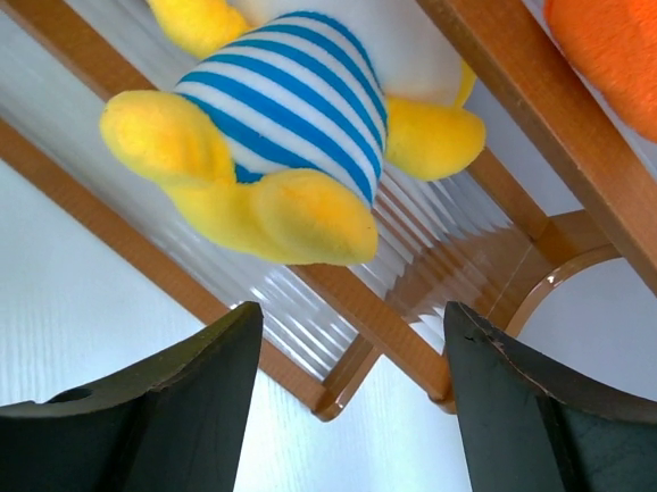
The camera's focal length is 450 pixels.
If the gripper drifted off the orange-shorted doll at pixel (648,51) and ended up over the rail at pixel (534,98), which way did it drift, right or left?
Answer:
Left.
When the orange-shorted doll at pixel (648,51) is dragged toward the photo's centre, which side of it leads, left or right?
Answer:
Left.
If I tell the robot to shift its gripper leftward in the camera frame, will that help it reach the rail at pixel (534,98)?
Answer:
No.
